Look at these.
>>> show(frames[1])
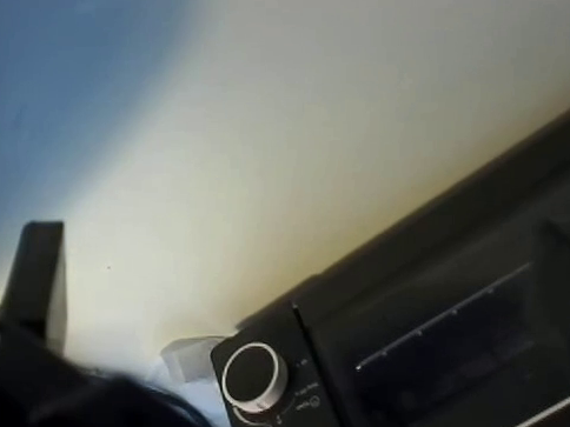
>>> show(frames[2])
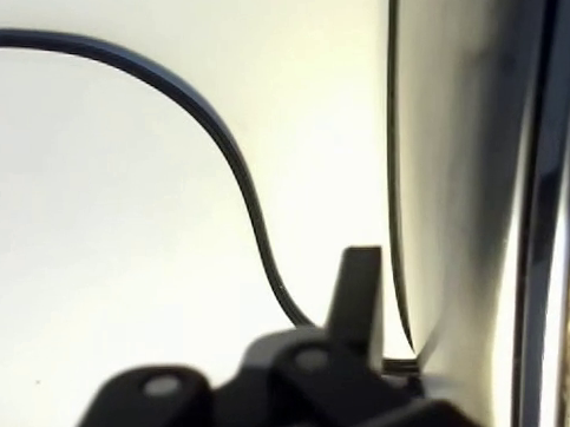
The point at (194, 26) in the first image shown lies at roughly 47.4 cm from the camera.
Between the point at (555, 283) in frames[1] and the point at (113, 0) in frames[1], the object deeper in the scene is the point at (113, 0) in frames[1].
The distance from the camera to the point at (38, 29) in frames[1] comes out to 45.2 cm.
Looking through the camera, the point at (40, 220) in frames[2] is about 37.1 cm away.
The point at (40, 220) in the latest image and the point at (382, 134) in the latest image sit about 14.3 cm from each other.
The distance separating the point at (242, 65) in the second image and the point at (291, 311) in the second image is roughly 10.5 cm.
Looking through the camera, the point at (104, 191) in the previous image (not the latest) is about 53.1 cm away.
